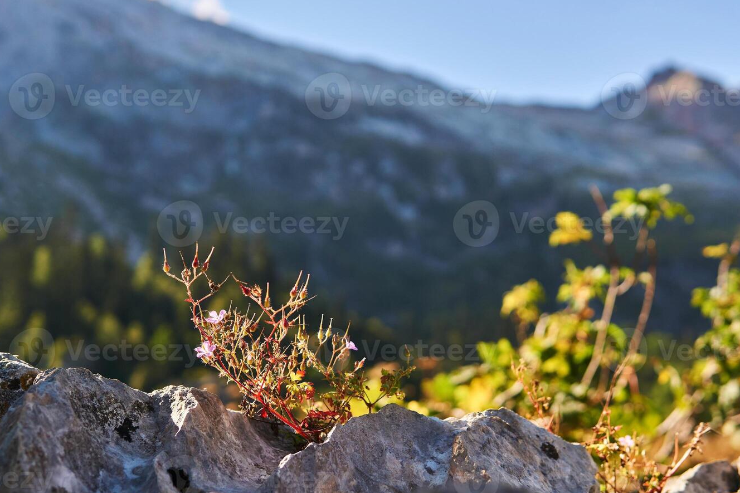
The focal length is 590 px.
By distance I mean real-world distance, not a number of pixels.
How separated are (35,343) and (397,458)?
39767 millimetres

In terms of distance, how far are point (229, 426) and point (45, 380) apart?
3.06 ft

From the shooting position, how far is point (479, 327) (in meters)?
68.9

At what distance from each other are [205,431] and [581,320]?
15.3 ft

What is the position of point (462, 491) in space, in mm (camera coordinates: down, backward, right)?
(1076, -2606, 407)

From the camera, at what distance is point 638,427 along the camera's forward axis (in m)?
5.64

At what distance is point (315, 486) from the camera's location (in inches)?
106

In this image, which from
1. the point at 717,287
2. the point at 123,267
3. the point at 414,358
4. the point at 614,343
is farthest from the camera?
the point at 123,267

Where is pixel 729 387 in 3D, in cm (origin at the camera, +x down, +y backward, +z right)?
(156, -656, 396)

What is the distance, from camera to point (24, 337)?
129 feet

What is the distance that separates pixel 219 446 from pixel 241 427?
0.99 feet

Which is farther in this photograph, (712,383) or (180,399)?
(712,383)

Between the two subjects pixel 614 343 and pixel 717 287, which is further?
pixel 717 287

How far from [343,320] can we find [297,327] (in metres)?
29.0

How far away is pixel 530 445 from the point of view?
3355mm

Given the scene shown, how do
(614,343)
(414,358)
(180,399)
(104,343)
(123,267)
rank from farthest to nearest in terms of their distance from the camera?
1. (123,267)
2. (104,343)
3. (614,343)
4. (414,358)
5. (180,399)

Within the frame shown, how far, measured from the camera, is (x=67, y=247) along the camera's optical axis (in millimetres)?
56991

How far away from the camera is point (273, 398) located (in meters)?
3.20

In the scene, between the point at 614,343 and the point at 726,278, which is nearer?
the point at 614,343

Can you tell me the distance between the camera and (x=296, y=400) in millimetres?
3261

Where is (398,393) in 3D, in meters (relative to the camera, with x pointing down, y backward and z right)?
(0.81, -3.27, 0.16)

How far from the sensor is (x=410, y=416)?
3320 millimetres

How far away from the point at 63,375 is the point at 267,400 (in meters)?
1.01
